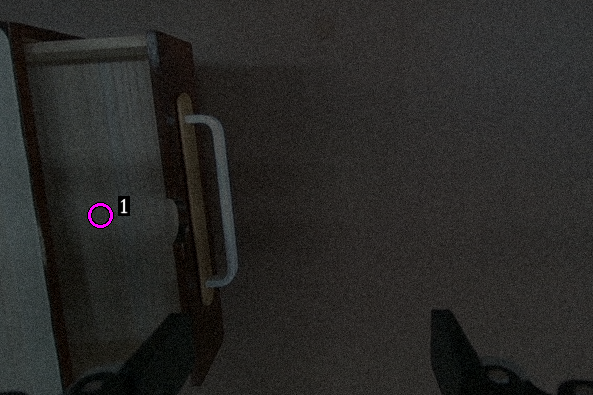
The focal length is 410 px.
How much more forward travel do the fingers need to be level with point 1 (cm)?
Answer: 26.1
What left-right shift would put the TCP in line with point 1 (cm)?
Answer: left 23.8
